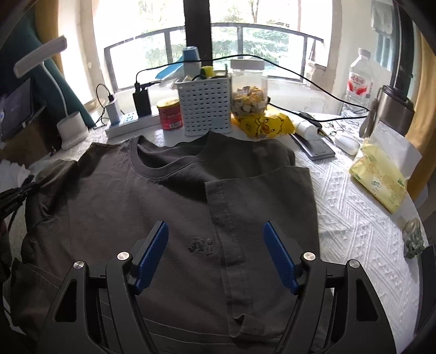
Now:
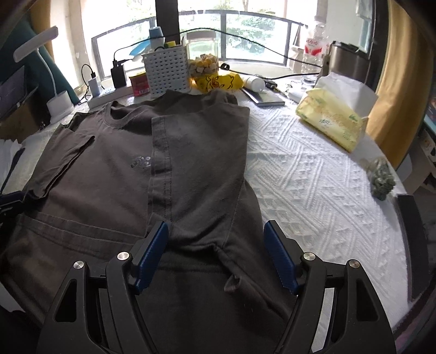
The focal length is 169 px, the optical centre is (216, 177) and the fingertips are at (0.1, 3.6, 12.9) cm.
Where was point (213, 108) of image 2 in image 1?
[278, 173]
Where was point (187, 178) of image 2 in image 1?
[266, 274]
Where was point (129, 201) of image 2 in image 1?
[198, 296]
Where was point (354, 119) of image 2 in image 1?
[402, 184]
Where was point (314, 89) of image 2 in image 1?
[367, 145]
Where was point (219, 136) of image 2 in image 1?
[290, 216]
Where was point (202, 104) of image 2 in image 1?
[260, 161]
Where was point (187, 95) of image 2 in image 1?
[234, 141]
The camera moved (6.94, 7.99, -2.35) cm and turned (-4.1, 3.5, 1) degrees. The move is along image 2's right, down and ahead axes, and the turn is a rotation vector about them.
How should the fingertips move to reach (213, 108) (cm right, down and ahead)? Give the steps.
In image 1: (278, 173)
Lens distortion: small
Without the rotation = (278, 173) rotated by (4.1, -3.5, -1) degrees = (267, 160)
Parallax in x = 267 - 213 = 54 px
Pixels from centre = 267 - 216 = 51 px
Depth = (focal length × move right - pixels from centre × move ahead) / parallax = (169 × 6.94 - 51 × (-2.35)) / 54 = (1172.86 - (-119.85)) / 54 = 1292.71 / 54 = 23.9 cm
Right of the camera ≈ -0.4 cm
Down from the camera ≈ -10.5 cm
Offset = (right, down, depth) - fingertips = (-0.4, -10.5, 23.9) - (0.1, 3.6, 12.9) = (-0.5, -14.1, 11.0) cm
If I closed now, would that point be between the fingertips? no
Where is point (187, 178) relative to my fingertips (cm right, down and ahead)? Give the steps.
In image 1: (266, 274)
Lens distortion: too large to triangulate
Depth ≈ 16.8 cm
Right of the camera = (x - centre x) × depth / focal length = (187 - 216) × 16.8 / 169 = -2.9 cm
Down from the camera = (y - centre y) × depth / focal length = (178 - 177) × 16.8 / 169 = 0.1 cm
Offset = (right, down, depth) - fingertips = (-2.9, 0.1, 16.8) - (0.1, 3.6, 12.9) = (-3.0, -3.5, 3.9) cm
If I closed now, would that point be between the fingertips? no
